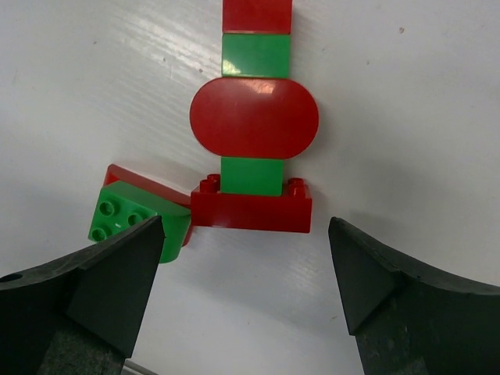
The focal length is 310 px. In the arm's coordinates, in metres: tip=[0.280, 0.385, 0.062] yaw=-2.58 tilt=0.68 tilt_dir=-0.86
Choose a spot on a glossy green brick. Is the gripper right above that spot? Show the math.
Glossy green brick: at (244, 176)
Going straight down, the gripper lands at: (248, 217)
Gap right in the image ≈ -0.002 m
Gap up in the image ≈ 0.021 m
Image right, in the arm's axes = (cos(yaw), sin(yaw)) = (cos(-2.58), sin(-2.58)) = (-0.846, -0.533)
Image up, in the arm's axes = (-sin(yaw), cos(yaw)) = (0.533, -0.846)
Move = gap right * image right + gap up * image up = -0.002 * (-0.846, -0.533) + 0.021 * (0.533, -0.846) = (0.013, -0.017) m
Goal = tip + move = (0.280, 0.385) + (0.013, -0.017) = (0.293, 0.368) m
Distance to move = sqrt(0.013^2 + (-0.017)^2) = 0.021 m
Lined up (within 0.02 m)? 0.021 >= 0.02, so no
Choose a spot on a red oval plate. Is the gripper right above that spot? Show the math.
Red oval plate: at (244, 117)
Going straight down, the gripper lands at: (248, 217)
Gap right in the image ≈ -0.001 m
Gap up in the image ≈ 0.050 m
Image right, in the arm's axes = (cos(yaw), sin(yaw)) = (cos(-2.58), sin(-2.58)) = (-0.846, -0.533)
Image up, in the arm's axes = (-sin(yaw), cos(yaw)) = (0.533, -0.846)
Move = gap right * image right + gap up * image up = -0.001 * (-0.846, -0.533) + 0.050 * (0.533, -0.846) = (0.027, -0.042) m
Goal = tip + move = (0.280, 0.385) + (0.027, -0.042) = (0.307, 0.343) m
Distance to move = sqrt(0.027^2 + (-0.042)^2) = 0.050 m
Lined up (within 0.02 m)? 0.050 >= 0.02, so no
